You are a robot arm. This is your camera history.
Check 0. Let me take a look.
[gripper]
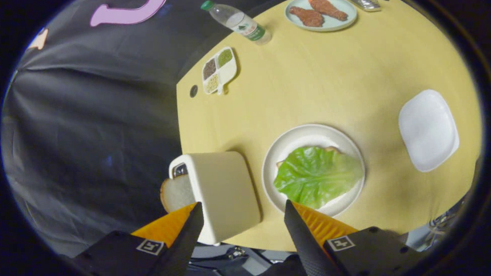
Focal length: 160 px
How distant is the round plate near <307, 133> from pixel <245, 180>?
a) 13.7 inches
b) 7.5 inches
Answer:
b)
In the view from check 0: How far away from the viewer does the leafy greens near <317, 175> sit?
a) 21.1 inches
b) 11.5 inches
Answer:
b)
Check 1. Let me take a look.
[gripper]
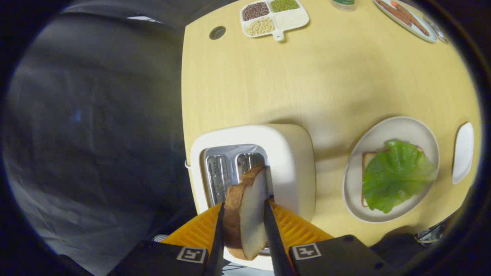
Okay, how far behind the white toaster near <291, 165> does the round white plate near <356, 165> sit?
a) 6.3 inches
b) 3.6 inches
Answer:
b)
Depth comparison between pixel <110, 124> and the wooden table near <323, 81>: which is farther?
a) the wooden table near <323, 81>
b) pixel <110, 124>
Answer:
b)
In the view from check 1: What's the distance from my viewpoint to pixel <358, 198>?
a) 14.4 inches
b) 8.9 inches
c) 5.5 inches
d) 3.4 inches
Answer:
b)
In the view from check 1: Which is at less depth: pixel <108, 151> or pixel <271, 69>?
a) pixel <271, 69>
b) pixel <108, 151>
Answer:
a)
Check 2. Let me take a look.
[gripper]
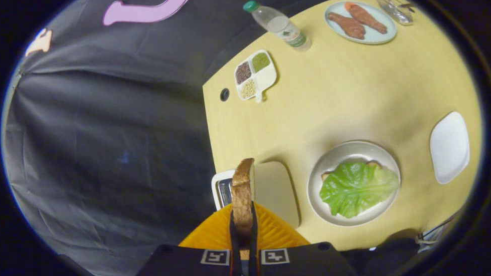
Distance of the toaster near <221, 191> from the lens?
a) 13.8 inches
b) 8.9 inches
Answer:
a)
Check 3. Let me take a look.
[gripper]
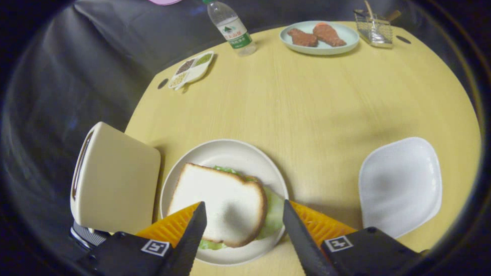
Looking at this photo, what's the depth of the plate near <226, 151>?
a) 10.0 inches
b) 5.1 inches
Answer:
a)
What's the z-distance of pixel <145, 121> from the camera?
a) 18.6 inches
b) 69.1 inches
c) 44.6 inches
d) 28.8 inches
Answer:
a)
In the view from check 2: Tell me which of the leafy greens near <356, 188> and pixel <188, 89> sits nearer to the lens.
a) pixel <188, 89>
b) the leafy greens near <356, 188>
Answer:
b)
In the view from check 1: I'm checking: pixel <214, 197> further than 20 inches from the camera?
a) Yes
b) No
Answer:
b)
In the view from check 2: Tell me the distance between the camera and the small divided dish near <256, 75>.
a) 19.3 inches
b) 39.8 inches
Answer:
a)
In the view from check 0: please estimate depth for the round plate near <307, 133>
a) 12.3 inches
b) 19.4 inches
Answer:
a)
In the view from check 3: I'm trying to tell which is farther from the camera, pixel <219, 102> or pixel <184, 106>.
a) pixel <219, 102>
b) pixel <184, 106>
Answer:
b)
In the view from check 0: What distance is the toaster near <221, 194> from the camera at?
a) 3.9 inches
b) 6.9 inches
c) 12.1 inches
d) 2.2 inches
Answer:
c)
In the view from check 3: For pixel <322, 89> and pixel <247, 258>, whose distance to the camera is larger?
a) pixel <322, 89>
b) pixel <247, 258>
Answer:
a)
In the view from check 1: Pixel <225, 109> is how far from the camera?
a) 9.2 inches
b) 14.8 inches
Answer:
b)
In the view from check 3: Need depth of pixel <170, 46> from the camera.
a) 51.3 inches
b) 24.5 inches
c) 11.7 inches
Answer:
b)
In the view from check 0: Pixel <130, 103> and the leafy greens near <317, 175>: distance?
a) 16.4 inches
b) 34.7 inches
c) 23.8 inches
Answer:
b)
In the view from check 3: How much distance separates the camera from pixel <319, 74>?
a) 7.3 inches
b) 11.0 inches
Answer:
b)
